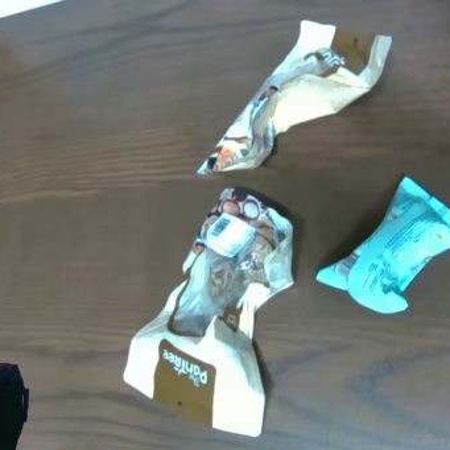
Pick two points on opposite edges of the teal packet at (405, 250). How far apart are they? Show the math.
Real size: about 11.6 cm
Edge pixels: (358, 302), (445, 207)
Apparent size = sqrt((445 - 358)^2 + (302 - 207)^2) = 129 px
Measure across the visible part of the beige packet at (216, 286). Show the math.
Real size: about 22.2 cm
Edge pixels: (189, 417), (237, 189)
Apparent size = sqrt((237 - 189)^2 + (417 - 189)^2) = 233 px
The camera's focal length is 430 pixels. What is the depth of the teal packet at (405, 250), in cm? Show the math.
Depth = focal length * real size / apparent size = 430 * 11.6 / 129 = 38.7 cm
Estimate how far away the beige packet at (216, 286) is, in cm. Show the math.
Depth = focal length * real size / apparent size = 430 * 22.2 / 233 = 41.0 cm
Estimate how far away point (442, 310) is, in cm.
36.9
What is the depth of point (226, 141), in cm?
43.9
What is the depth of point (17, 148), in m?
0.597
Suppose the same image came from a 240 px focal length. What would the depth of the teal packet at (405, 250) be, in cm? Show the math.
Depth = focal length * real size / apparent size = 240 * 11.6 / 129 = 21.6 cm
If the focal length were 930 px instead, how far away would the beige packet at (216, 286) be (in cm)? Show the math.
Depth = focal length * real size / apparent size = 930 * 22.2 / 233 = 88.6 cm
